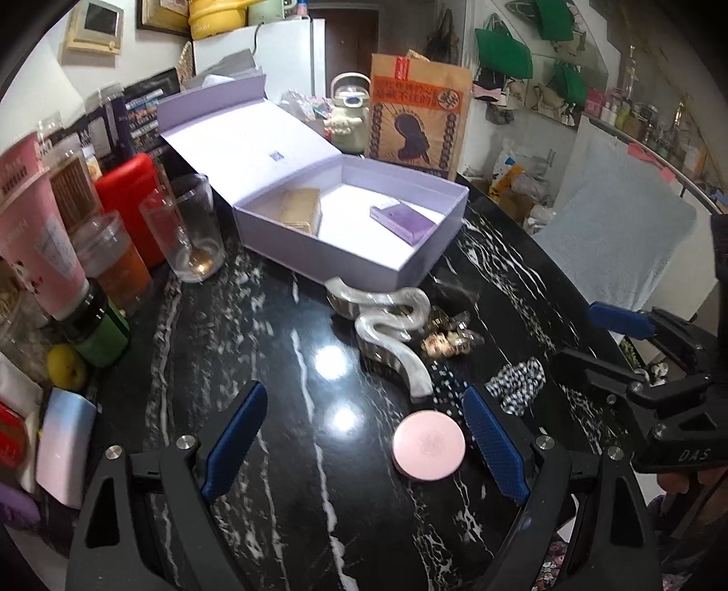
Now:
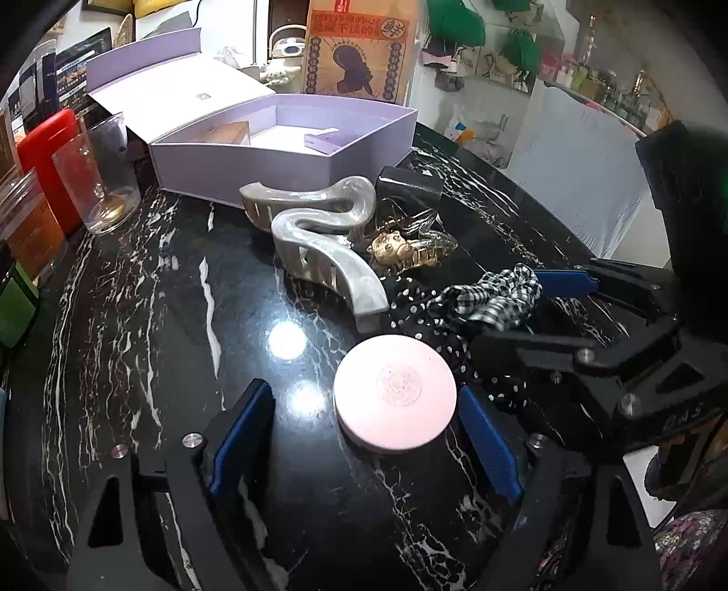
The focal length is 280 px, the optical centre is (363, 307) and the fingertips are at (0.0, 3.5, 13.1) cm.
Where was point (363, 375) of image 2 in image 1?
[411, 434]
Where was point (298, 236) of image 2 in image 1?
[375, 338]
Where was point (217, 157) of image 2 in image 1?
[299, 241]
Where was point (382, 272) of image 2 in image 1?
[430, 363]
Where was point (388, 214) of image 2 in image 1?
[436, 317]
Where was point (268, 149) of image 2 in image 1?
[348, 251]
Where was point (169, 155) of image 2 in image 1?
[252, 222]
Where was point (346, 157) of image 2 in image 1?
[410, 268]
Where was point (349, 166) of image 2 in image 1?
[411, 273]
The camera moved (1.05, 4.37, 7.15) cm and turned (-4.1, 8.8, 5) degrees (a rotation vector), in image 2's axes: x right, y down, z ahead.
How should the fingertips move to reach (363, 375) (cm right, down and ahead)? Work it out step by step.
Same point in image 1: (411, 434)
Lens distortion: too large to triangulate
Depth by eye ≈ 10.6 cm
Right of the camera = (x - centre x) · depth / focal length = (363 - 363) · 10.6 / 280 = 0.0 cm
Down from the camera = (y - centre y) · depth / focal length = (375 - 307) · 10.6 / 280 = 2.6 cm
Offset = (right, down, depth) - fingertips = (0.0, 2.6, 10.6) - (0.0, 3.5, 13.1) = (0.0, -0.9, -2.5) cm
Between the fingers? maybe
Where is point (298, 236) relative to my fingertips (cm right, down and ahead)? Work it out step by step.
Same point in image 1: (375, 338)
Lens distortion: small
Without the rotation = (375, 338) rotated by (4.1, -8.8, -5) degrees = (334, 319)
Parallax in y = 319 - 236 = 83 px
Pixels from centre = 319 - 307 = 12 px
Depth = (focal length · move down - pixels from centre · move ahead) / parallax = (280 · 4.37 - 12 · 7.15) / 83 = (1223.6 - 85.8) / 83 = 1137.8 / 83 = 13.7 cm
Right of the camera ≈ -3.3 cm
Down from the camera ≈ -3.6 cm
Offset = (right, down, depth) - fingertips = (-3.3, -3.6, 13.7) - (0.0, 3.5, 13.1) = (-3.3, -7.1, 0.6) cm
Between the fingers? no
